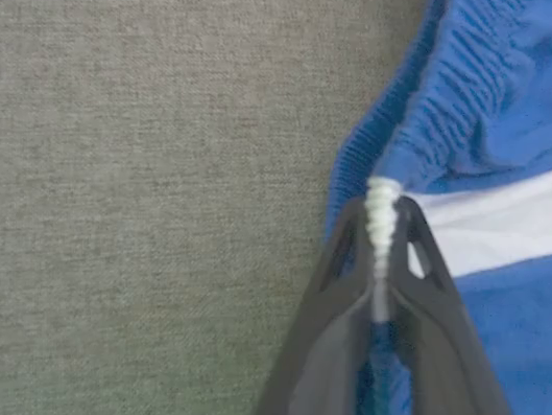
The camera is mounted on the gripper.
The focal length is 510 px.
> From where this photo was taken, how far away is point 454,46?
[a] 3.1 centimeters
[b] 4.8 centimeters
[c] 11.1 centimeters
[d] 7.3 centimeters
c
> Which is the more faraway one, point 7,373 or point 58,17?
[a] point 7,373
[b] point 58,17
b
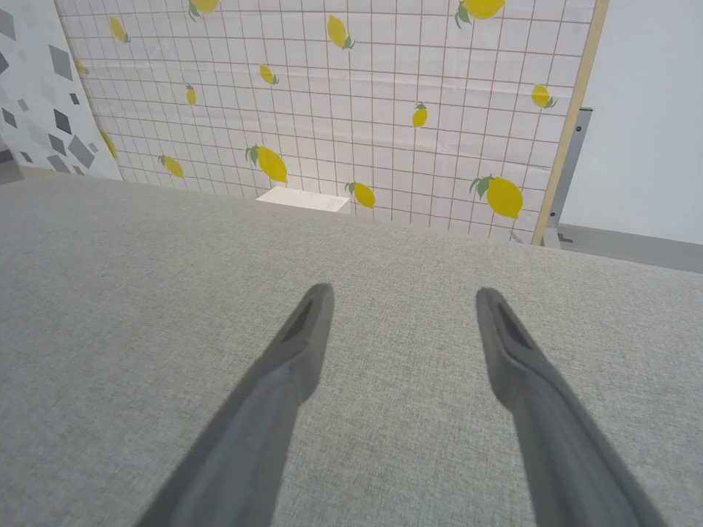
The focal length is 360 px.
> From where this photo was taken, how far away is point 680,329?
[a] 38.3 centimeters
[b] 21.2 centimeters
b
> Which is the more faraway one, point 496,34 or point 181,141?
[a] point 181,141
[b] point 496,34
a
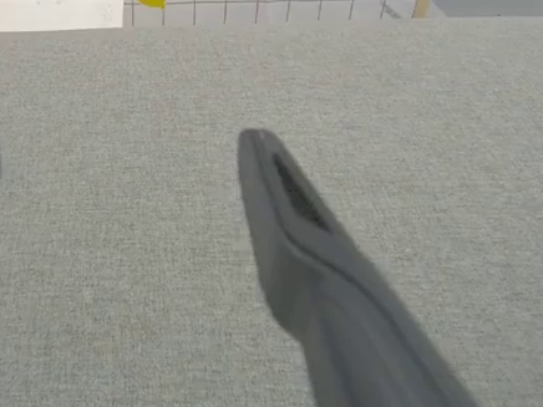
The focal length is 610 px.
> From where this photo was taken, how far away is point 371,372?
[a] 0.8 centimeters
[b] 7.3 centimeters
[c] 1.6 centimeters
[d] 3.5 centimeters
b
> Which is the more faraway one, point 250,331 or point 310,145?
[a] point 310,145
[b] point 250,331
a
